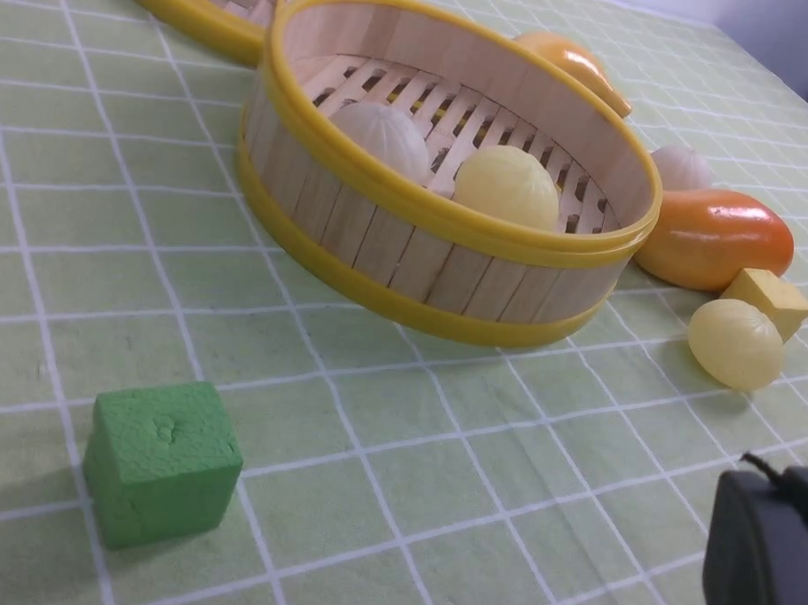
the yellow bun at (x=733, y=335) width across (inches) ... 2.1
